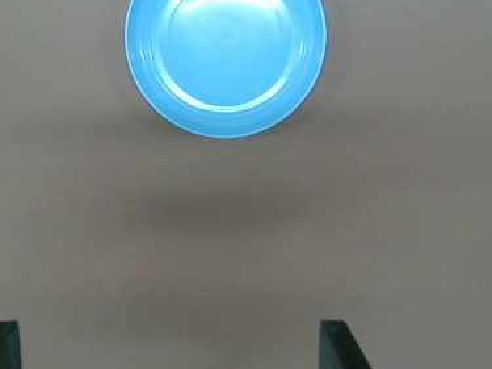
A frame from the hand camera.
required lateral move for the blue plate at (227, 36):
right
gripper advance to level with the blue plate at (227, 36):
0.365 m
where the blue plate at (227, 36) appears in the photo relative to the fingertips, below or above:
above
